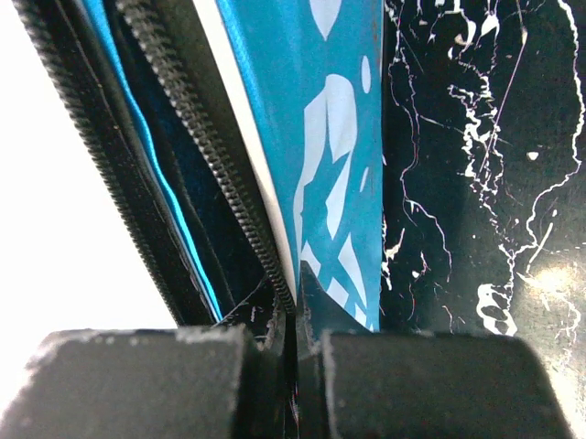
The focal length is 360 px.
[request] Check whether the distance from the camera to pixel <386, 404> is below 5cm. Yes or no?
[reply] Yes
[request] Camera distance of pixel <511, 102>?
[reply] That's 19.3cm.
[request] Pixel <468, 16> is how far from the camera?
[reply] It's roughly 19.6cm from the lens.
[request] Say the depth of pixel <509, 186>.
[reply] Around 20.8cm.
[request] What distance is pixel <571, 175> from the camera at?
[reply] It's about 18.2cm away.
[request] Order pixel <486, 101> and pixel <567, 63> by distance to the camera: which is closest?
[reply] Pixel <567, 63> is closer to the camera.
